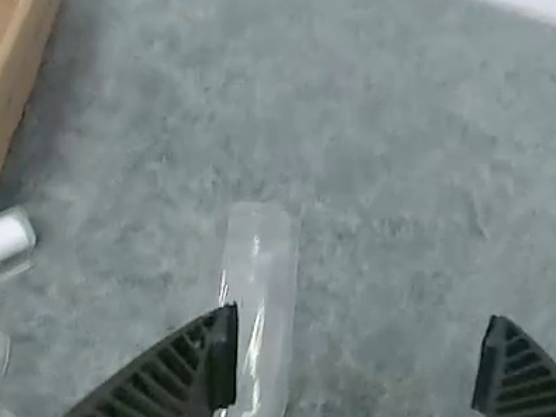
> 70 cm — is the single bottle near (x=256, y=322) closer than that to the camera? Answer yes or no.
Yes.
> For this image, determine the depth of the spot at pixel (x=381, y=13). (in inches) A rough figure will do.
17
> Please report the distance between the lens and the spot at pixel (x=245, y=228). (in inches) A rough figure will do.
12
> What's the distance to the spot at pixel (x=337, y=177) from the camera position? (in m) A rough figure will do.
0.34
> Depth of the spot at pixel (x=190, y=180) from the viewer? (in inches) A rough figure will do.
12
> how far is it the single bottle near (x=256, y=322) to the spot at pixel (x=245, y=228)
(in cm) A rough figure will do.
5
